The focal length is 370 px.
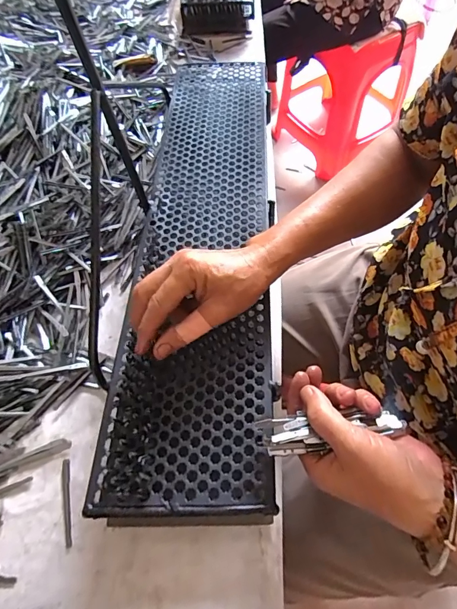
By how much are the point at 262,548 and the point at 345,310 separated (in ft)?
0.836

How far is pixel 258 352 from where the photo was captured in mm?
355

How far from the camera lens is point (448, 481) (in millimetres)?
250

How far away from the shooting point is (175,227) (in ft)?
1.388

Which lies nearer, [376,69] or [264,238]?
[264,238]

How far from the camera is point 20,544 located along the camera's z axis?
14.96 inches

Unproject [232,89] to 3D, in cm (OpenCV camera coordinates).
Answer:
(0.5, -33.3, 52.4)

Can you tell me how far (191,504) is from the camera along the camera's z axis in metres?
0.312

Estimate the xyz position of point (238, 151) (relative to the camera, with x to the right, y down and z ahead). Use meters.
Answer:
(0.014, -0.206, 0.467)

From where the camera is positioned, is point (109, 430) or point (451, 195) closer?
point (451, 195)

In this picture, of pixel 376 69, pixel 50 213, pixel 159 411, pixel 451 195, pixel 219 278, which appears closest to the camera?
pixel 451 195

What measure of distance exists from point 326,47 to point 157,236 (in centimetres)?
87.7

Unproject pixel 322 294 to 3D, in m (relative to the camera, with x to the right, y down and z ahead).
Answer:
(0.124, -0.016, 0.477)

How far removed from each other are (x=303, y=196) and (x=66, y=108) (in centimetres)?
93.4

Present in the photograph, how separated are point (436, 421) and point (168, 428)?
0.226 m

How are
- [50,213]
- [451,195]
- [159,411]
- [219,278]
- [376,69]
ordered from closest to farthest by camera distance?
[451,195], [219,278], [159,411], [50,213], [376,69]

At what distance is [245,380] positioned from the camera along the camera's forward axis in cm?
34.3

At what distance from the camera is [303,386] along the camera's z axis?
310 mm

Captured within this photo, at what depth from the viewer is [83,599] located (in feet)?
1.163

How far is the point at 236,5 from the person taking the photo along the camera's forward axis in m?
0.670

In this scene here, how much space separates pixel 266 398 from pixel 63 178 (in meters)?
0.394

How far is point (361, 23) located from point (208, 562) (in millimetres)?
1136

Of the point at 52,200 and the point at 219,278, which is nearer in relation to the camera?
the point at 219,278
